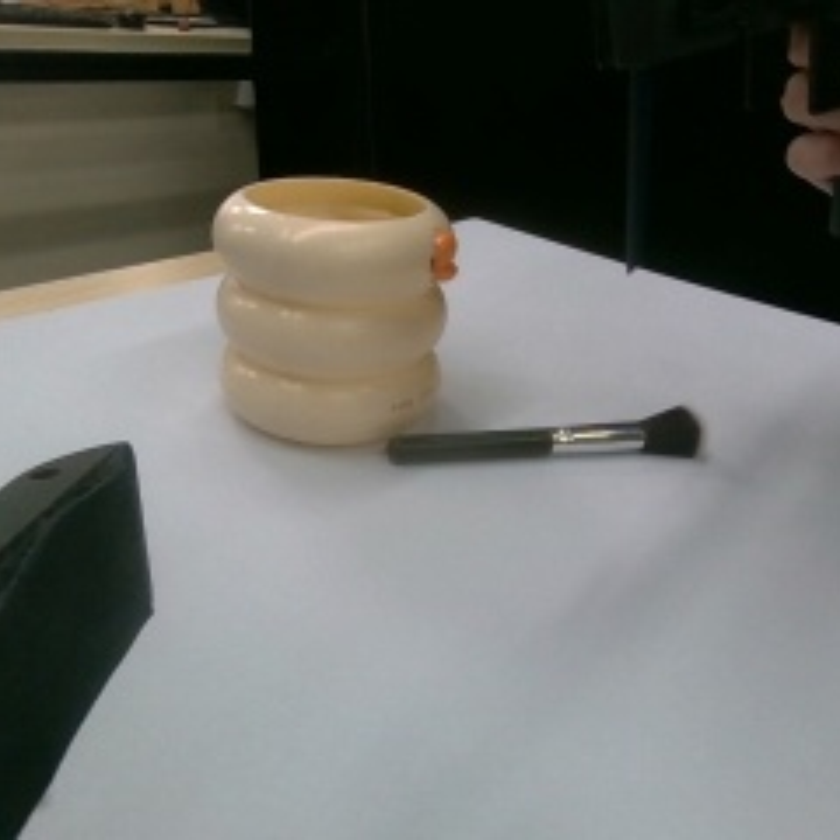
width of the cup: 97 millimeters.
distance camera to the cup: 289 millimeters.
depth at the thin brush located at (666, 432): 351 millimeters.
